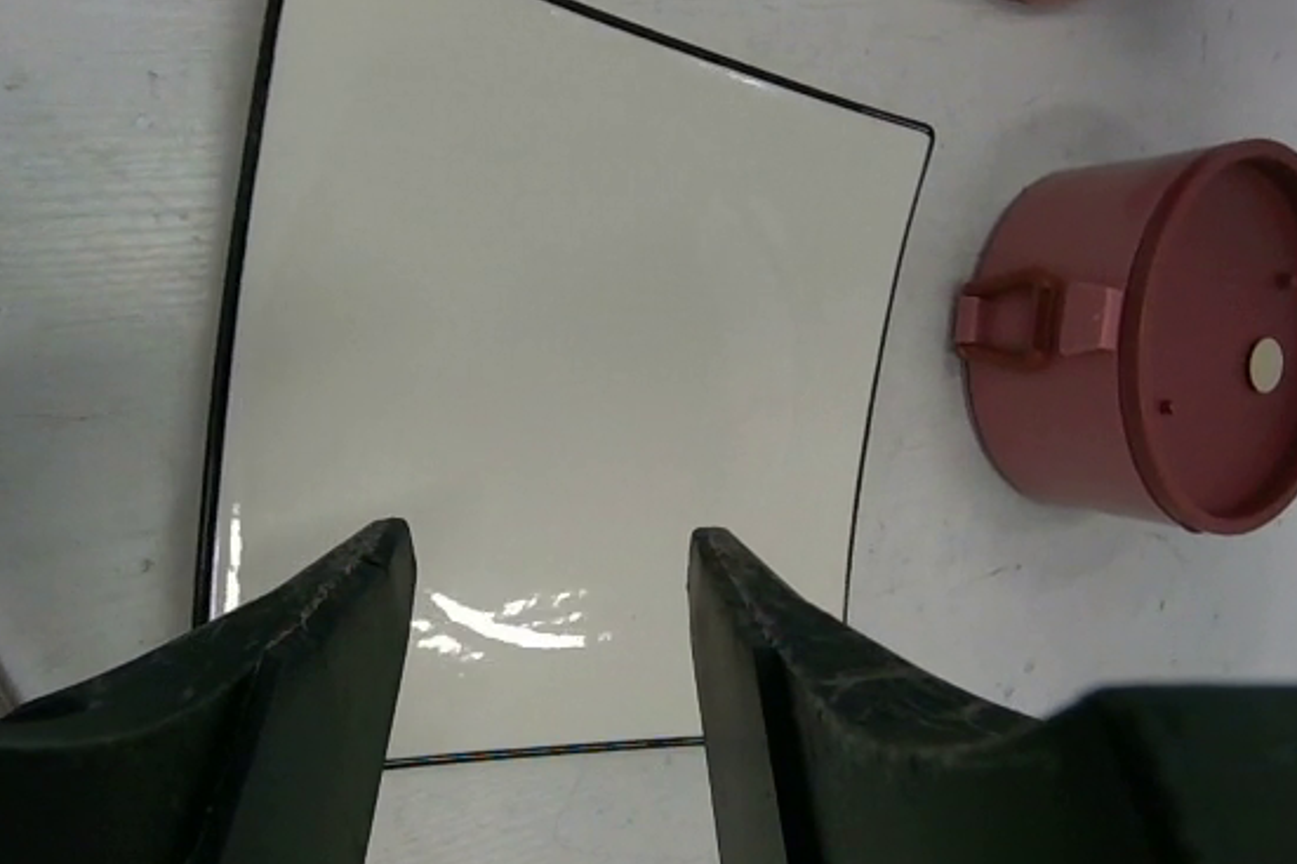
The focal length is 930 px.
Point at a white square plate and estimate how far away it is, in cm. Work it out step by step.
Pixel: (563, 269)
Edge pixels: (467, 752), (611, 20)
Apparent size = √((611 − 467)² + (752 − 20)²) = 746 px
True size ≈ 21.2 cm
Depth = focal length × true size / apparent size = 930 × 21.2 / 746 = 26.4 cm
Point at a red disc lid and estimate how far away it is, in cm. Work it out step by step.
Pixel: (1239, 297)
Edge pixels: (1235, 144), (1235, 533)
Apparent size = 533 − 144 = 389 px
True size ≈ 14.1 cm
Depth = focal length × true size / apparent size = 930 × 14.1 / 389 = 33.7 cm
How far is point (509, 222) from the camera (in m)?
0.259
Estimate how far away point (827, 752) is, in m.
0.065
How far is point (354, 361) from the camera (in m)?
0.242
